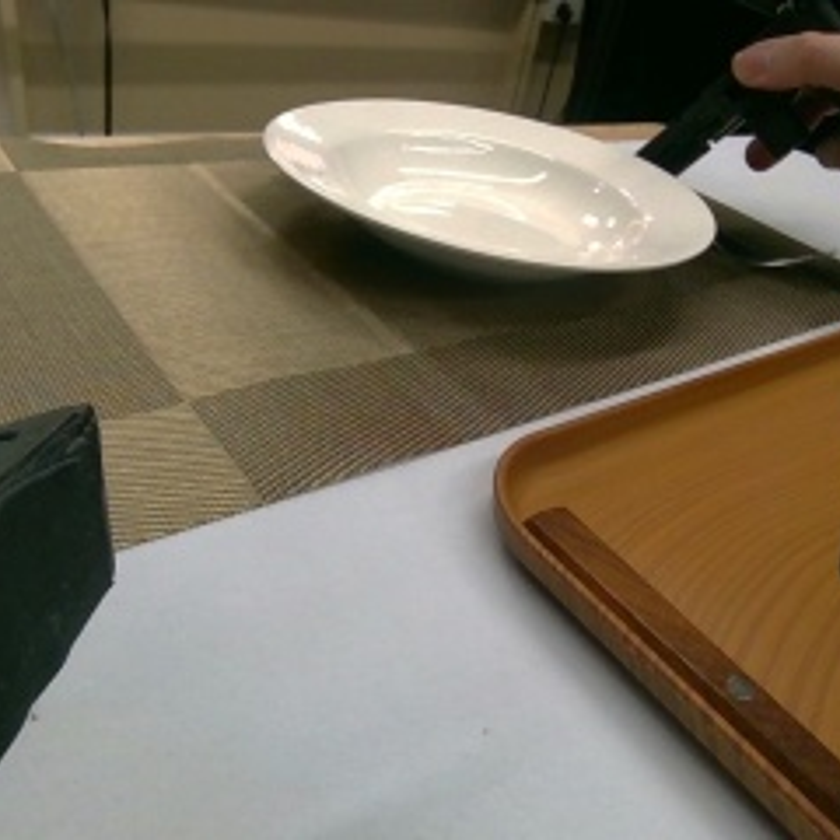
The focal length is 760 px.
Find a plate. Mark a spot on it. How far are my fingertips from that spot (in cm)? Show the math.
Where the fingertips would meet: pixel (463, 433), depth ~ 11.2 cm
Plate: pixel (523, 201), depth ~ 41.1 cm
Ahead = object depth - fingertip depth = 41.1 - 11.2 = 29.9 cm
Right of the fingertips ~ 5.9 cm
Down from the fingertips ~ -12.1 cm
Distance = sqrt(ahead**2 + right**2 + down**2) = sqrt(29.9**2 + 5.9**2 + (-12.1)**2) = 32.8 cm
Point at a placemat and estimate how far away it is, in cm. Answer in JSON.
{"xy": [152, 288], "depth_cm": 28.8}
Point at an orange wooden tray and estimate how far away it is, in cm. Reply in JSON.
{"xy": [677, 498], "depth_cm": 22.9}
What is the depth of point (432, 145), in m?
0.421
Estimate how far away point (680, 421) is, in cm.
26.3
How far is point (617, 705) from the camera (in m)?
0.168
